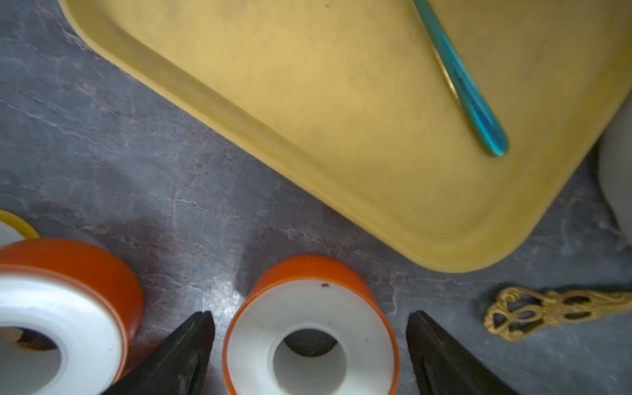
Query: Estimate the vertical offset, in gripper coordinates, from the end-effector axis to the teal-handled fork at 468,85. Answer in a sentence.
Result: The up/down offset of the teal-handled fork at 468,85 from the tool axis, in the gripper's own frame, is 3.4 in up.
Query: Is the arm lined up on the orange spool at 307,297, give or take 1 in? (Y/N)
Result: Y
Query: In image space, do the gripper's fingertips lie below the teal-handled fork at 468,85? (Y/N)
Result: Y.
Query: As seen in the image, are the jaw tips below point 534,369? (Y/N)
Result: N.
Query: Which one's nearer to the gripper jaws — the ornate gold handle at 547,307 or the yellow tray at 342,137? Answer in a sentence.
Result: Between the ornate gold handle at 547,307 and the yellow tray at 342,137, the closer to the fingers is the yellow tray.
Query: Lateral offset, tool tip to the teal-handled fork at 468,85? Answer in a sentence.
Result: The TCP must translate sideways to align with the teal-handled fork at 468,85, by 2.7 in right.
